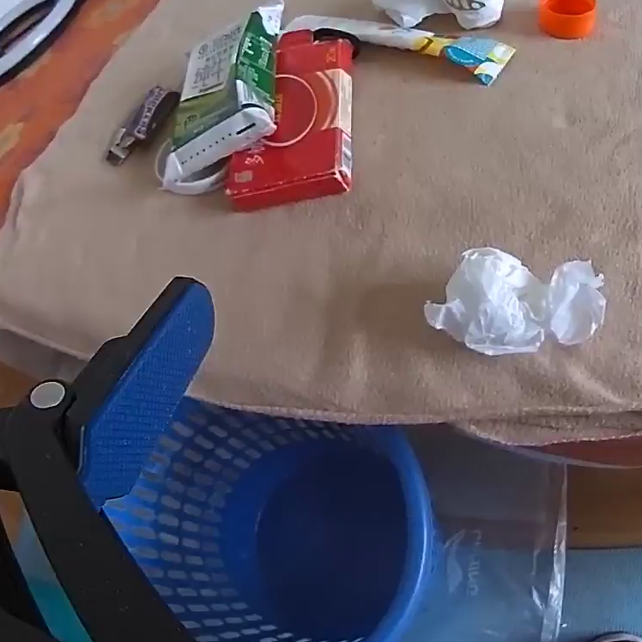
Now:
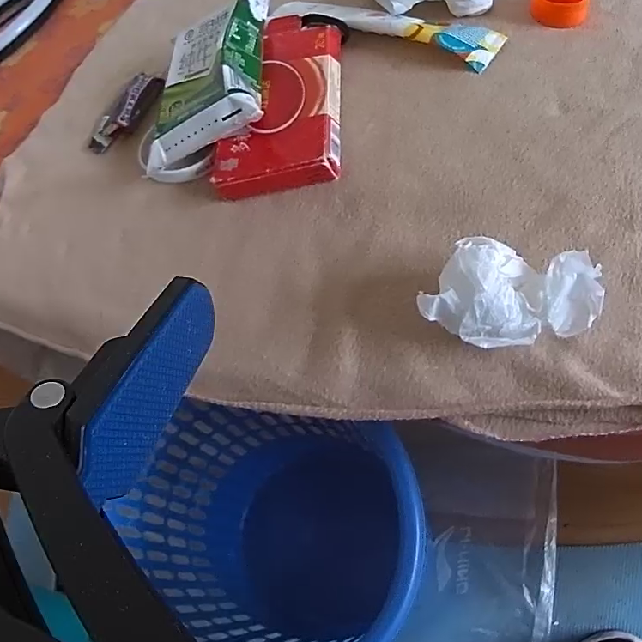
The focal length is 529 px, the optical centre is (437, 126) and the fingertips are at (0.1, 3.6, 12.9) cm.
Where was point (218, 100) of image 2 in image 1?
[232, 115]
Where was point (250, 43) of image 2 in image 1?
[263, 57]
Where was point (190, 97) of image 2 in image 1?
[204, 111]
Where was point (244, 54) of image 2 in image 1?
[257, 68]
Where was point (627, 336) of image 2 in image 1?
[629, 343]
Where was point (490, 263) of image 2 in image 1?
[495, 274]
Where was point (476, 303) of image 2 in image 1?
[481, 312]
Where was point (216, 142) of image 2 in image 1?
[231, 155]
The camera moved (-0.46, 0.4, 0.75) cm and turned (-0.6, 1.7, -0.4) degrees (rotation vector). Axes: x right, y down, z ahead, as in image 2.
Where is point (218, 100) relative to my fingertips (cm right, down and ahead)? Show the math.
In image 1: (232, 115)
Lens distortion: too large to triangulate
Depth by eye ≈ 29.4 cm
Right of the camera ≈ -12.9 cm
Down from the camera ≈ -1.5 cm
From the fingertips = (right, down, depth) − fingertips = (-12.9, -1.5, 29.4) − (0.1, 3.6, 12.9) = (-13.0, -5.1, 16.5) cm
Between the fingers? no
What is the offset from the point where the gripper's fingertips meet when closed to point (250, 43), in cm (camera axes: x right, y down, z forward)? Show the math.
In image 1: (263, 57)
Lens distortion: small
Without the rotation = (263, 57) rotated by (0.6, -1.7, 0.4) degrees = (246, 49)
Shift in y = 49 − 43 = 6 px, too small to triangulate
Depth by eye ≈ 34.3 cm
Right of the camera ≈ -12.8 cm
Down from the camera ≈ -5.7 cm
From the fingertips = (right, down, depth) − fingertips = (-12.8, -5.7, 34.3) − (0.1, 3.6, 12.9) = (-12.9, -9.3, 21.4) cm
Between the fingers? no
